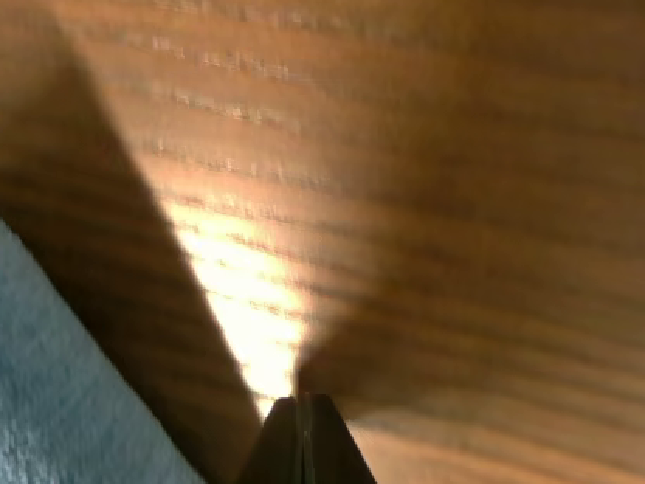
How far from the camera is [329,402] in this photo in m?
0.088

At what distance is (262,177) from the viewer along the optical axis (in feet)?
0.281

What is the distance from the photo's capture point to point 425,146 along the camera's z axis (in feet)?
0.263

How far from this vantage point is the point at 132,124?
0.282ft

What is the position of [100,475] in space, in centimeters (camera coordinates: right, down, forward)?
(-4.1, 4.4, 9.1)

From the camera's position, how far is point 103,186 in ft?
0.298

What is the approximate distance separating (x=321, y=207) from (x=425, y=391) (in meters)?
0.040

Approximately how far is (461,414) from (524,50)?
6.4cm

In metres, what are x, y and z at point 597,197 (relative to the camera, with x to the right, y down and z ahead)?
(0.042, -0.007, 0.079)

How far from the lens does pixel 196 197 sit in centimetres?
8.9

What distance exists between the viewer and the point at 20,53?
0.279 ft

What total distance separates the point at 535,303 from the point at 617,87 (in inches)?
1.38

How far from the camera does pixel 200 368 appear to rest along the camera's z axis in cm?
10.1

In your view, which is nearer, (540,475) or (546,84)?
(546,84)

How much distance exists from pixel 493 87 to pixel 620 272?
3.6cm

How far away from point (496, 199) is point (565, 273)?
0.017 m

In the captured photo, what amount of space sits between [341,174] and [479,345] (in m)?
0.039

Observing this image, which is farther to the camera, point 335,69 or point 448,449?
point 448,449

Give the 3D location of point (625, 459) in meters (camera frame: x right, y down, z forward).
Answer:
(0.055, 0.040, 0.094)

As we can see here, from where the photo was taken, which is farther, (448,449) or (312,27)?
(448,449)

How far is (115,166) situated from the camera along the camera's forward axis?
8.9cm
